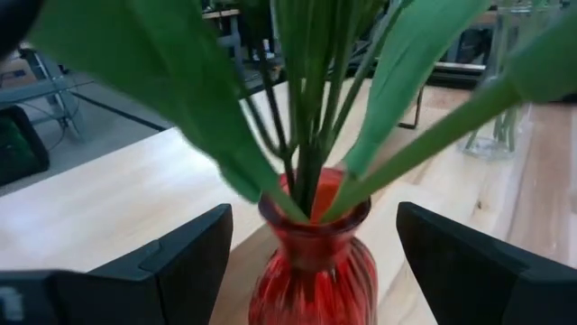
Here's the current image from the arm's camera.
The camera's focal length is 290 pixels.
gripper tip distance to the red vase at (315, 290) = 1 in
